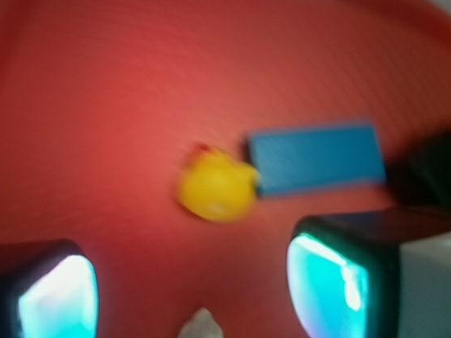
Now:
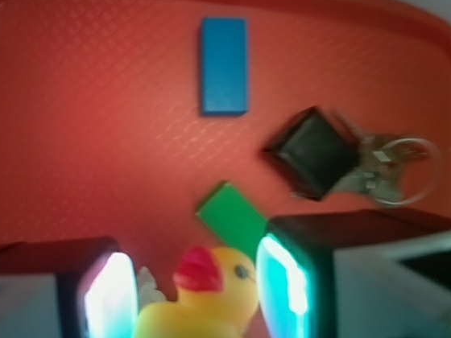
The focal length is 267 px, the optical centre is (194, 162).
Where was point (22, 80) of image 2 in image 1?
[74, 40]
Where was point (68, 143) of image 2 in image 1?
[117, 125]
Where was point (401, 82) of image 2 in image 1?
out of view
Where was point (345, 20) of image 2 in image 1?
[448, 44]
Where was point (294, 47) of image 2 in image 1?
[400, 59]
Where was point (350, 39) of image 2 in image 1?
out of view
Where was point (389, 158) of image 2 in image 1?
out of view
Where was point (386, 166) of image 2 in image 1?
out of view
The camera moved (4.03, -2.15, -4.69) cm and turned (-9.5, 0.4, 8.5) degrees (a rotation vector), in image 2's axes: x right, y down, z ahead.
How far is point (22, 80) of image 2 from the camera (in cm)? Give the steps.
Same point in image 1: (74, 40)
Lens distortion: too large to triangulate
Depth by eye ~ 17.2 cm
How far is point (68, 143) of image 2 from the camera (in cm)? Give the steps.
Same point in image 1: (117, 125)
Lens distortion: small
With the camera's turn undone = (117, 125) rotated by (9.5, -0.4, -8.5) degrees = (104, 91)
Disparity in y = 91 - 143 = -52 px
Pixels from centre = 91 - 162 = -71 px
Depth = (focal length * move down - pixels from centre * move ahead) / disparity = (267 * (-2.15) - (-71) * (-4.69)) / (-52) = (-574.05 - 332.99) / (-52) = -907.04 / (-52) = 17.4 cm
